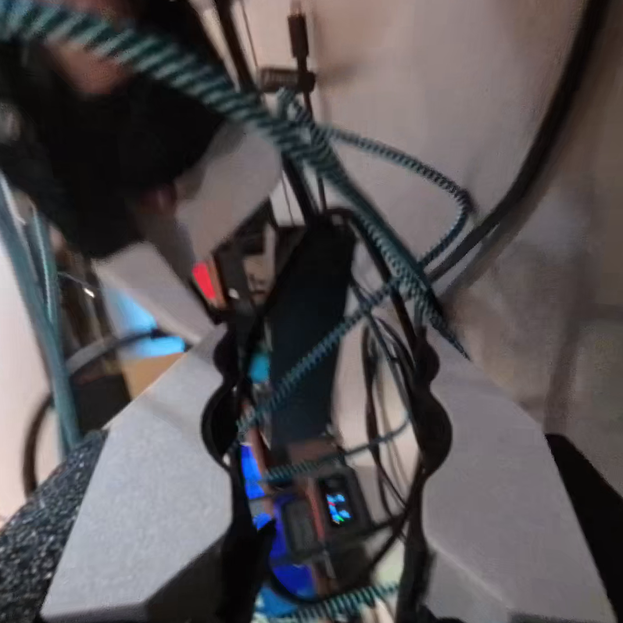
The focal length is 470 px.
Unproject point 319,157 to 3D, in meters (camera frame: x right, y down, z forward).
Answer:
(0.002, -0.027, 0.092)

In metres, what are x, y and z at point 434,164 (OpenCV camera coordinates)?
(0.044, -0.051, 0.176)

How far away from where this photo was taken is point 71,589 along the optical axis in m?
0.060

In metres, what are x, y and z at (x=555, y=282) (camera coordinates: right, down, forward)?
(0.063, -0.006, 0.120)

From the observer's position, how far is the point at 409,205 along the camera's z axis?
205 mm

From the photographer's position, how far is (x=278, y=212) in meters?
0.597

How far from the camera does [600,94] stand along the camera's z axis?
0.098 metres

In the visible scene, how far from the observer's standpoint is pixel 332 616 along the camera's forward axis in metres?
0.340

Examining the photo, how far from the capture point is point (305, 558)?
0.465 meters

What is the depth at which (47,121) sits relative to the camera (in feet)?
0.315

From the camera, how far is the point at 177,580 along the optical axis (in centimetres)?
6.1

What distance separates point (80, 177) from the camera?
0.104 m
